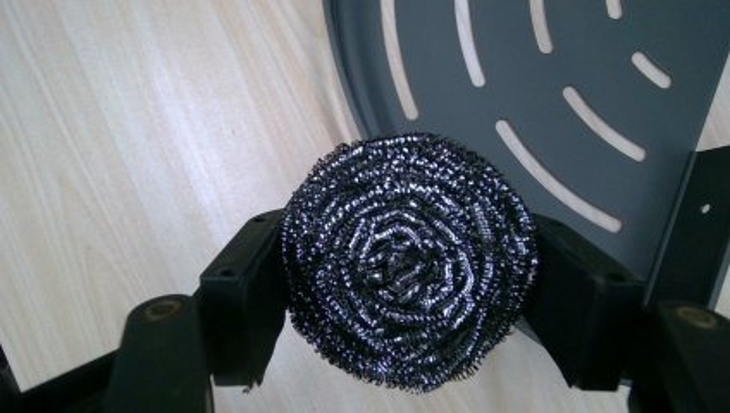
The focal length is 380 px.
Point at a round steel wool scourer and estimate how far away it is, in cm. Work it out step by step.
Pixel: (408, 228)
Opposite edges: (293, 197), (513, 319)
Apparent size = √((513 - 293)² + (319 - 197)²) = 252 px
Actual size ≈ 5.5 cm
Depth = focal length × actual size / apparent size = 380 × 5.5 / 252 = 8.3 cm
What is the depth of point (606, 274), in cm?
6.7
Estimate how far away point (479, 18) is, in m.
0.202
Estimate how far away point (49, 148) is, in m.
0.209
